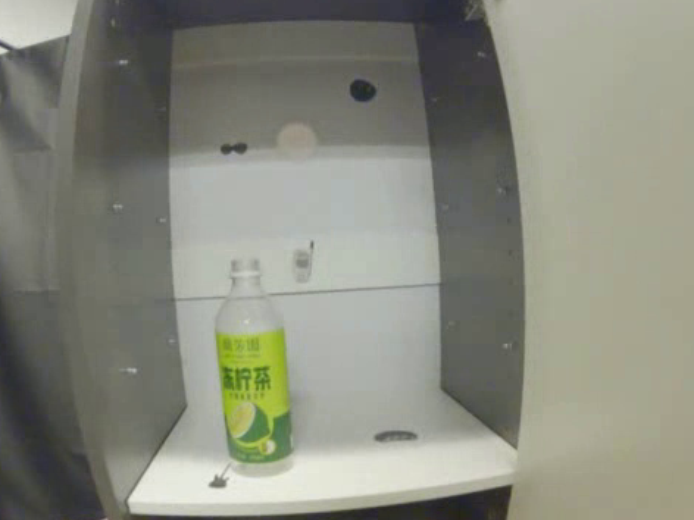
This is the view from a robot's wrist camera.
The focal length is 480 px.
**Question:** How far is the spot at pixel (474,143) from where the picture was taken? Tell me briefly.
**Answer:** Relative to the camera, the spot at pixel (474,143) sits at a depth of 19.7 in.

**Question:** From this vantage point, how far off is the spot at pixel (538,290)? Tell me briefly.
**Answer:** The spot at pixel (538,290) is at a depth of 14.6 in.

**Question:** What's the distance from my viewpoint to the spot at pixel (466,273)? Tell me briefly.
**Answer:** The estimated depth of the spot at pixel (466,273) from the camera is 21.7 in.

